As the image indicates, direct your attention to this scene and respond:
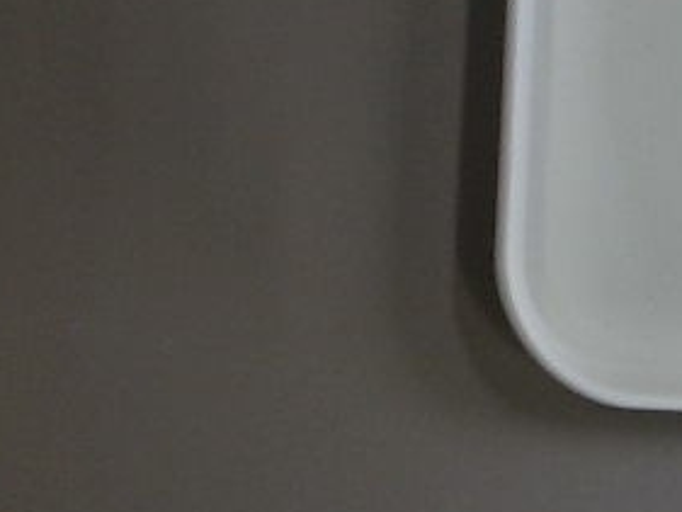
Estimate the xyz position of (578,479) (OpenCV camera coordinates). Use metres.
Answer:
(0.056, 0.052, 0.265)

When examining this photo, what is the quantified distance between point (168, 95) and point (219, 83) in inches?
0.44

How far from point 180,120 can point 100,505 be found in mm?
82

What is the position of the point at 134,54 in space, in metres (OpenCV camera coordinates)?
(-0.045, -0.044, 0.250)

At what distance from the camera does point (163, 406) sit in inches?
9.75

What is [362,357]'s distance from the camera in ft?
0.841

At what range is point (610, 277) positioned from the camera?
26.8cm

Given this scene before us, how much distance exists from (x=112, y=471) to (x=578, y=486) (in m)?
0.104

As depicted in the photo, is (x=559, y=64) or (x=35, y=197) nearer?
(x=35, y=197)

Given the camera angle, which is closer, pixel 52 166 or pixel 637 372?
pixel 52 166

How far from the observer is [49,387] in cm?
24.3

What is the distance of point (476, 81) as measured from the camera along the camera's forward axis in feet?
0.869

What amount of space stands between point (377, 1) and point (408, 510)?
116mm

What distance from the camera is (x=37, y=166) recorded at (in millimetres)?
245

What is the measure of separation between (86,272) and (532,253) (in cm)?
10.0

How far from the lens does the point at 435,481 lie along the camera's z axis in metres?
0.258

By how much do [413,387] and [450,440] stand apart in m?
0.015

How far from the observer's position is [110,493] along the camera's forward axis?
9.63 inches

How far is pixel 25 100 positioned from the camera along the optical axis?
0.245 m

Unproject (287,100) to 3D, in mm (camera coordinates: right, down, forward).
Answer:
(-12, -35, 256)
